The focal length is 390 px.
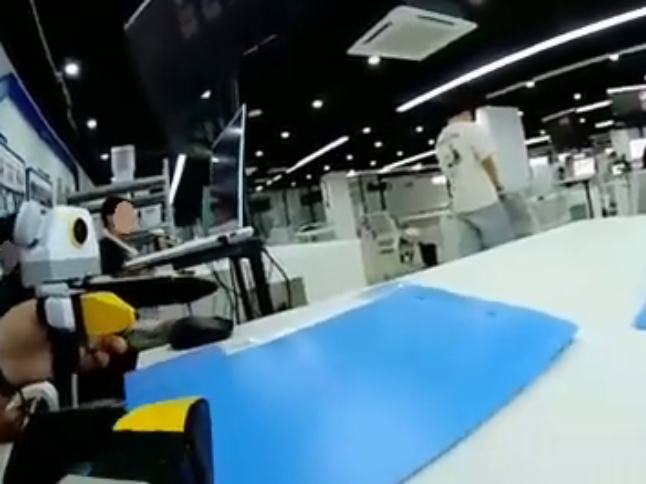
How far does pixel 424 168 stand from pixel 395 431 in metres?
5.503

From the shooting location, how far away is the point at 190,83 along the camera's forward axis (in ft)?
2.921

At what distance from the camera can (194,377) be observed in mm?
299

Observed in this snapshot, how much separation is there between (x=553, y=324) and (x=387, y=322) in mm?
147

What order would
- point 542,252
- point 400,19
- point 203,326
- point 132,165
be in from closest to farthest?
1. point 203,326
2. point 542,252
3. point 400,19
4. point 132,165

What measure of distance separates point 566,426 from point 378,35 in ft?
12.163

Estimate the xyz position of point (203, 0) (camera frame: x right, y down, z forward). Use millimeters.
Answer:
(-315, -536, 744)

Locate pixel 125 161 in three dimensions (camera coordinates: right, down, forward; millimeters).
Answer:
(-2620, -971, 4463)

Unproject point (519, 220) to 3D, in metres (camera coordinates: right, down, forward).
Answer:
(1.407, -0.159, 2.536)

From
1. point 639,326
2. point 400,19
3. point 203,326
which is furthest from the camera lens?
point 400,19

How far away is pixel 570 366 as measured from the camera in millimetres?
222

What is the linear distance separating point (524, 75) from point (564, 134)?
225.4 centimetres

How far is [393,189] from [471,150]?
3130 mm

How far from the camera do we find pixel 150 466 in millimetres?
78

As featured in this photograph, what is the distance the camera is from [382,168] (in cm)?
570.5

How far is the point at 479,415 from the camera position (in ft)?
0.646

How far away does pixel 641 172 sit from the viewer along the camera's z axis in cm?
177.0

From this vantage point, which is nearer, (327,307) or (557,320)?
(557,320)

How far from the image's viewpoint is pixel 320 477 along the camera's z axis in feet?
0.579

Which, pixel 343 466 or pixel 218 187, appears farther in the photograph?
pixel 218 187

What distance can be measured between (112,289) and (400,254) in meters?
4.969

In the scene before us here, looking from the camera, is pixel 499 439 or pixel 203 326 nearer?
pixel 499 439

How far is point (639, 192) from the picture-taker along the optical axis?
1.815 m
